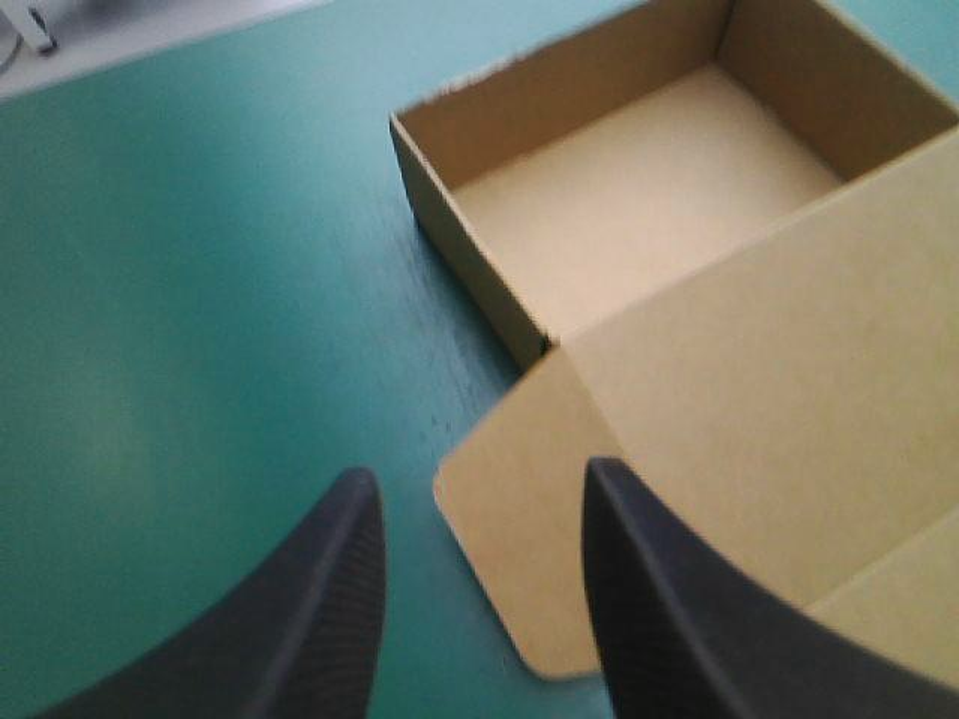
how much left or right till im lined up with the tray at 645,196
In m, please. Just the number. Count right as positive.
=> 0.126
what's the forward distance to the tray at 645,196 from the fingertips along the tool axis
In m, please. Just the number.
=> 0.430
